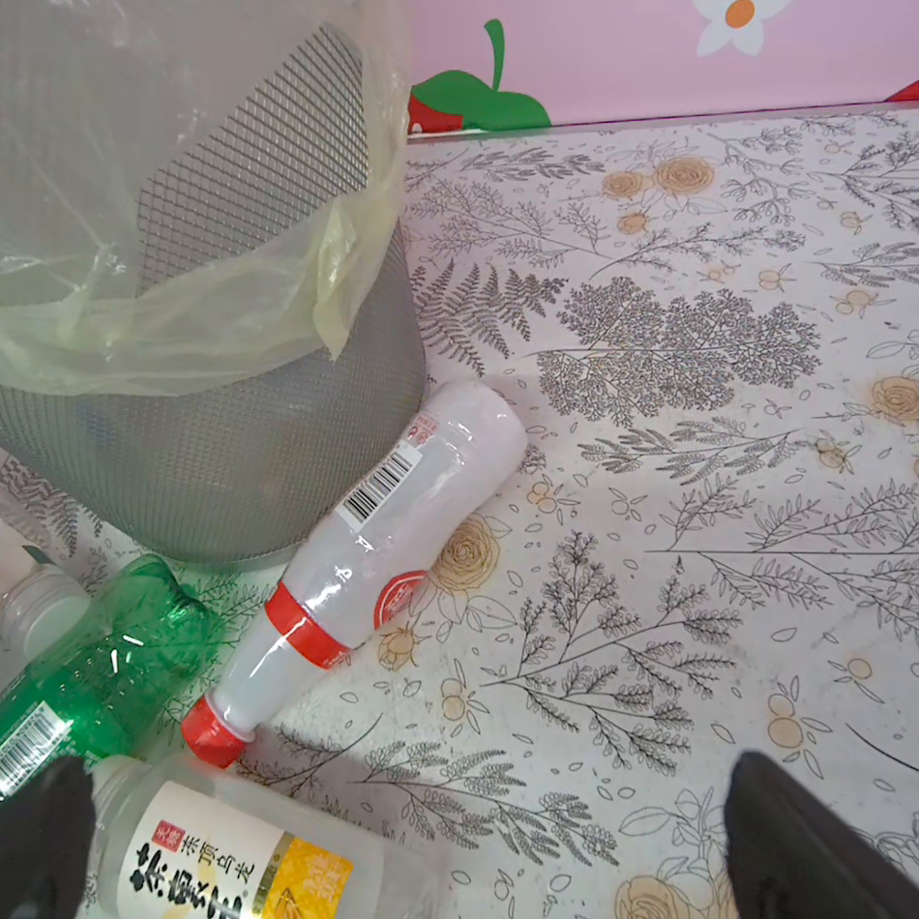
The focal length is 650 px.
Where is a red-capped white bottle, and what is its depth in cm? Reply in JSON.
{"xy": [365, 557], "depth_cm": 29.6}
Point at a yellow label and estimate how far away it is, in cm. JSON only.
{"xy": [300, 901], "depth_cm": 22.4}
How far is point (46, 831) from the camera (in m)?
0.083
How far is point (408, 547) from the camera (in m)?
0.301
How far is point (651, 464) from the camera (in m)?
0.347
